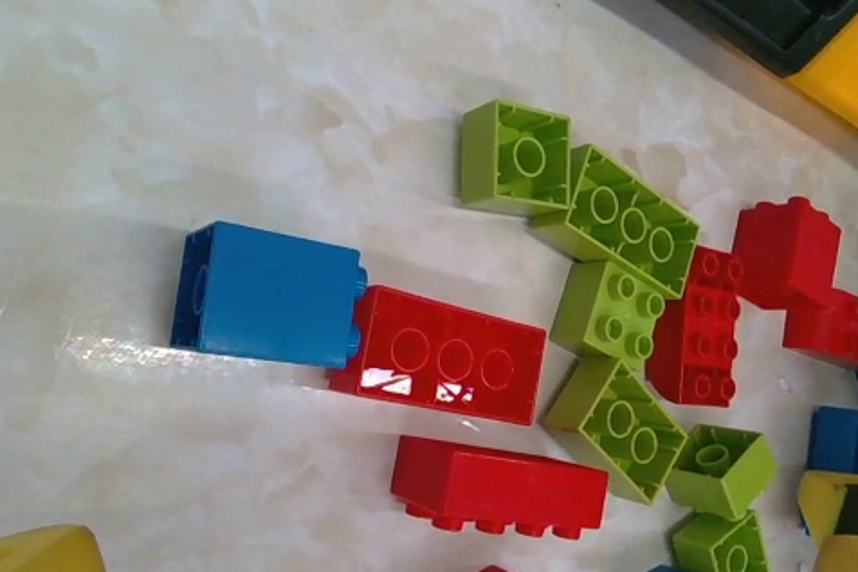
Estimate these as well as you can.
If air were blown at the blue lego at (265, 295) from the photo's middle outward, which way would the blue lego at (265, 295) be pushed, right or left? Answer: Left.
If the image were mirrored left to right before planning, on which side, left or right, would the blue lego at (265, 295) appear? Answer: Right.
